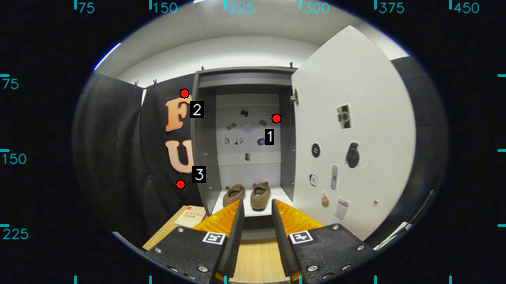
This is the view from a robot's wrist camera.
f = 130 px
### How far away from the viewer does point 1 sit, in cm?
72.1 cm

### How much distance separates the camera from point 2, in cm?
76.9 cm

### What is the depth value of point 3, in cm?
85.3 cm

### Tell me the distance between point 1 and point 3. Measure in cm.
89.2 cm

